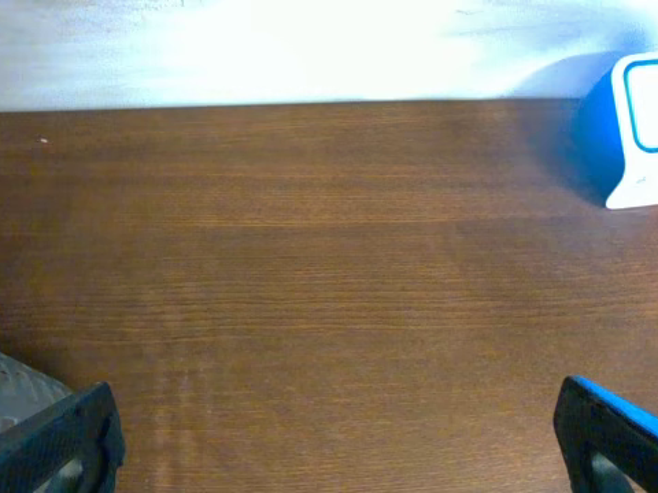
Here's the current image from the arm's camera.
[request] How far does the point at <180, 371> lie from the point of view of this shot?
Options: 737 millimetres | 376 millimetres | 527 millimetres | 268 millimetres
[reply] 376 millimetres
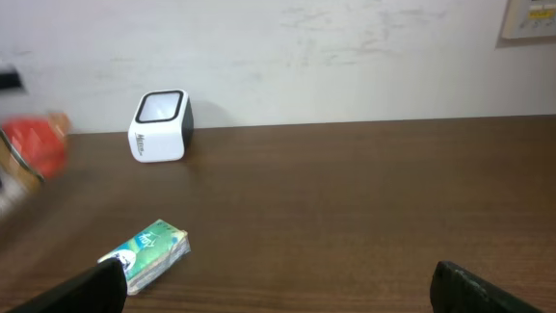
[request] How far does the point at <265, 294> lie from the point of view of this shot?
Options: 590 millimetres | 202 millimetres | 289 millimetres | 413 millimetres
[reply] 289 millimetres
